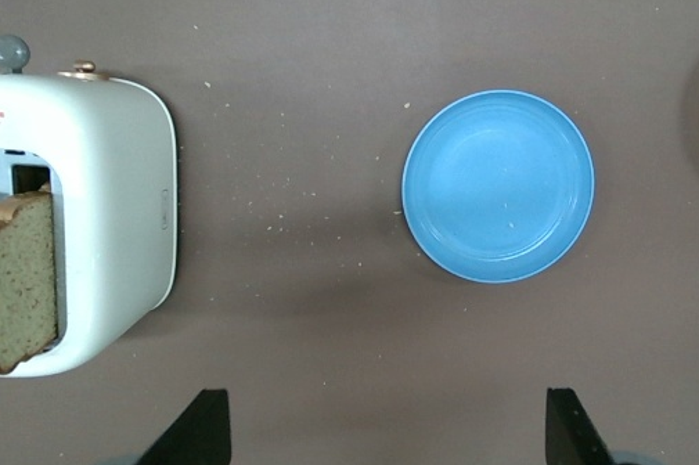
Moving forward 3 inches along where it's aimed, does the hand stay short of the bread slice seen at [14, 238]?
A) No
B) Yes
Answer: B) Yes
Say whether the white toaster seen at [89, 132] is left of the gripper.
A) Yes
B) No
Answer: A) Yes
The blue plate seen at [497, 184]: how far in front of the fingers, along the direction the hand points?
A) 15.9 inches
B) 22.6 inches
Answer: A) 15.9 inches
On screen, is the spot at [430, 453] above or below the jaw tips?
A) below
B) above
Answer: A) below
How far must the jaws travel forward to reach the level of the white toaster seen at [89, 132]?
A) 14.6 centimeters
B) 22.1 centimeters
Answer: B) 22.1 centimeters
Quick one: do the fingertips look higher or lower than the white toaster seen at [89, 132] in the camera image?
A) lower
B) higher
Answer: A) lower
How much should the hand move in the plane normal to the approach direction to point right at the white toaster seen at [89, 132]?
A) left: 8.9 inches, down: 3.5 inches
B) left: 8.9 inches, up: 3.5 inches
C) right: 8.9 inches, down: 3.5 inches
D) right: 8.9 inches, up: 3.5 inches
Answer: B) left: 8.9 inches, up: 3.5 inches
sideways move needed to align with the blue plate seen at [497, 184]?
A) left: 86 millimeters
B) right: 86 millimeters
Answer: B) right: 86 millimeters
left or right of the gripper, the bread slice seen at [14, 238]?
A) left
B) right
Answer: A) left
